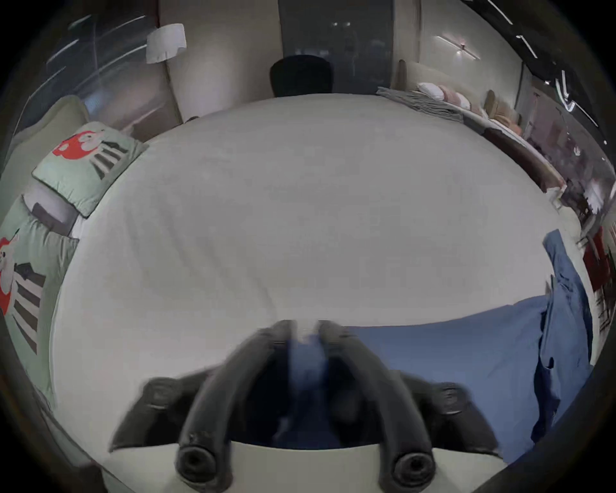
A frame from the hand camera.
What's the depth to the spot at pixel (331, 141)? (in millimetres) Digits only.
280
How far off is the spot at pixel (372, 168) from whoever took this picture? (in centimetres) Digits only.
23.7
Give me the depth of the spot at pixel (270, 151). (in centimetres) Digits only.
26.7
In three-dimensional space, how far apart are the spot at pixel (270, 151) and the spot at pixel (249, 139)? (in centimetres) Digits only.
9.2
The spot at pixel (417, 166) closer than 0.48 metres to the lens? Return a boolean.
true
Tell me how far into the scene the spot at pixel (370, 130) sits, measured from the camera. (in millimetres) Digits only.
318
